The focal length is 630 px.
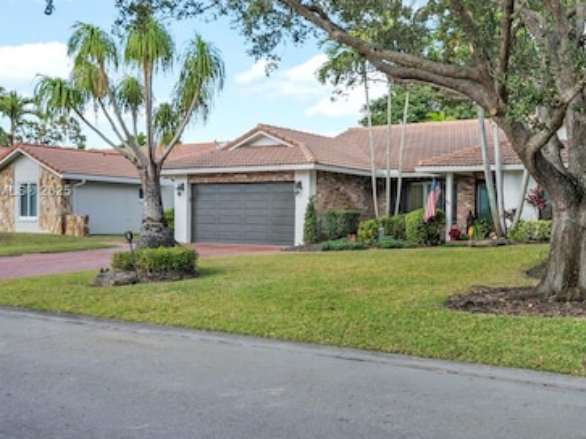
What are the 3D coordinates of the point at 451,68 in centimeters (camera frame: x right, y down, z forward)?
(209, -200, 805)

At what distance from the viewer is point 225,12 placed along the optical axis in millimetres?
10115

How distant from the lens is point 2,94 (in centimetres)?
3628

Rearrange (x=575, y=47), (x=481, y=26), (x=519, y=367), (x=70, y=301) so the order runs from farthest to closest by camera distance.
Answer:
(x=70, y=301), (x=481, y=26), (x=575, y=47), (x=519, y=367)

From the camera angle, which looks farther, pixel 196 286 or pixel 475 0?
pixel 196 286

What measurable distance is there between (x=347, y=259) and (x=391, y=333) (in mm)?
7686

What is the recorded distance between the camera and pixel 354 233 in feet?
69.3

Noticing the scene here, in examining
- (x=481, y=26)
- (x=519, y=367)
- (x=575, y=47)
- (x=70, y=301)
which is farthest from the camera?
(x=70, y=301)

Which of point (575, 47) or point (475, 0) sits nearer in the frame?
point (575, 47)

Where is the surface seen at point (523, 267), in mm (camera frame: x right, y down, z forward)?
(4708, 986, 12368)

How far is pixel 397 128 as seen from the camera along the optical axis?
91.1 ft

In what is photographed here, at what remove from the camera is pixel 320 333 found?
7839 millimetres

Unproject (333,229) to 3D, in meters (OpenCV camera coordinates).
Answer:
(1.37, 0.35, 20.91)

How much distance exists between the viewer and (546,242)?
54.5 ft

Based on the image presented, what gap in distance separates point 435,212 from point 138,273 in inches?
362

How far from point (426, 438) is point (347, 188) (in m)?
18.7

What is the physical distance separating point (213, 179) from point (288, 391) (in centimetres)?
1882

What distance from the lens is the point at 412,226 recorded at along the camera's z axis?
60.3 ft

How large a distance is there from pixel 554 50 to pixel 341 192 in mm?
14395

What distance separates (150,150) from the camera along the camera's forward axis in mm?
16596

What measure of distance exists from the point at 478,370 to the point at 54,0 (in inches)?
315

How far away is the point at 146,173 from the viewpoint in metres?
16.7

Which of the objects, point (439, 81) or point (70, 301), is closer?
point (439, 81)
